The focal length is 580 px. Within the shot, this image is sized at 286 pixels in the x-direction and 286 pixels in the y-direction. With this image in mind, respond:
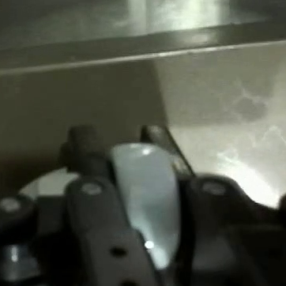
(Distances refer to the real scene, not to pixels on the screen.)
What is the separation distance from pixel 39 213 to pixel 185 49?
3.90 inches

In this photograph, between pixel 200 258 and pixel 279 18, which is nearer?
pixel 200 258

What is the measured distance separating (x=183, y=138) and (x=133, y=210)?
0.281 feet

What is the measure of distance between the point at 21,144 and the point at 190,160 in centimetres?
6.4

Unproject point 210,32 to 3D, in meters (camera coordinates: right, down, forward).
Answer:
(0.023, -0.039, 0.214)

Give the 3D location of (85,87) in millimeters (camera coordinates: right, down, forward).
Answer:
(-20, -19, 205)

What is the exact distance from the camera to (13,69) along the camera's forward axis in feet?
0.653

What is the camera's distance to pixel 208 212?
0.409 ft

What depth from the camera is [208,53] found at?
0.204 meters

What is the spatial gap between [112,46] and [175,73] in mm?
24

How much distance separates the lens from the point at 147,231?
138mm

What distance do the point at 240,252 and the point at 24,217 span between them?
0.041 m

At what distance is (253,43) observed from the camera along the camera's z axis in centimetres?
20.5

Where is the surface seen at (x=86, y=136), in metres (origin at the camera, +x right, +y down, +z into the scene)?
(-0.016, -0.002, 0.160)

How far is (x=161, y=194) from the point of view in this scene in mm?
140

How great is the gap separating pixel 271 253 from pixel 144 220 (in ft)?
0.128

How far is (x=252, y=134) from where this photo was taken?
8.77 inches

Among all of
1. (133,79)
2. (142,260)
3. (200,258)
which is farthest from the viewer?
(133,79)

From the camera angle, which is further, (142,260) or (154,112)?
(154,112)

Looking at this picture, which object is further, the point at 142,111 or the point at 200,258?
the point at 142,111

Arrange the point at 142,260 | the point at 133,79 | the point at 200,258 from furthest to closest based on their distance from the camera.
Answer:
the point at 133,79 → the point at 200,258 → the point at 142,260

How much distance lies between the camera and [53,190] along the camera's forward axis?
0.149m

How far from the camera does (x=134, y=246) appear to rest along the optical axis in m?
0.103
